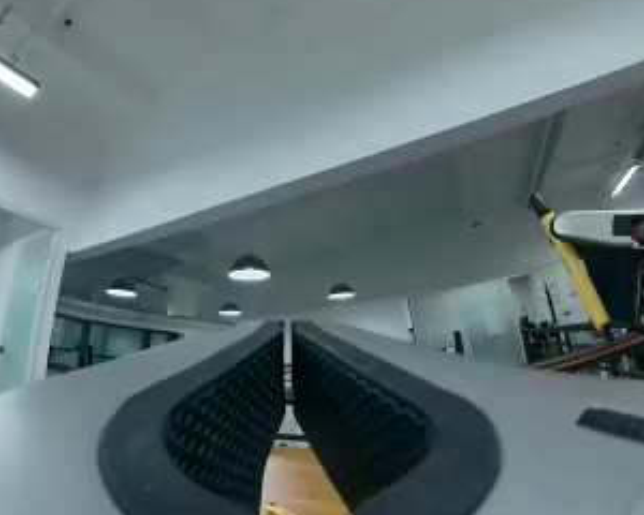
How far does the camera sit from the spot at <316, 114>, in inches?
77.4 in.
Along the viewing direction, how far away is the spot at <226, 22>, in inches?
89.1 in.
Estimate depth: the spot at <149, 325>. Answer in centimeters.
662.1 cm.
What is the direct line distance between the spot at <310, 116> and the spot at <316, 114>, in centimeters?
4.8 cm.
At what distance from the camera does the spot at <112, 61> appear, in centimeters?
236.5 cm.
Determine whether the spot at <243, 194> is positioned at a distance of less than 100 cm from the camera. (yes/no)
No.
